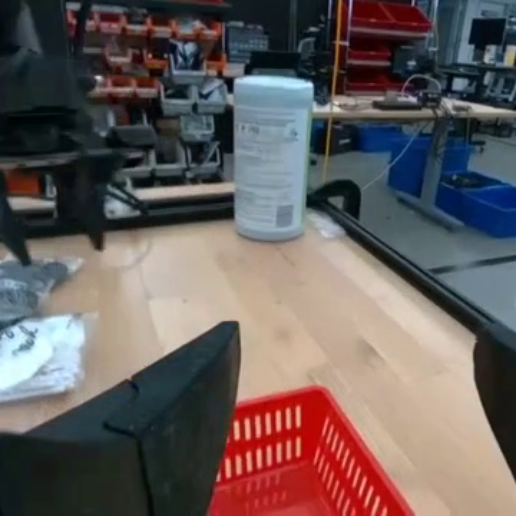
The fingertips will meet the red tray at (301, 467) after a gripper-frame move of 1 in left, 7 in down and 6 in forward.
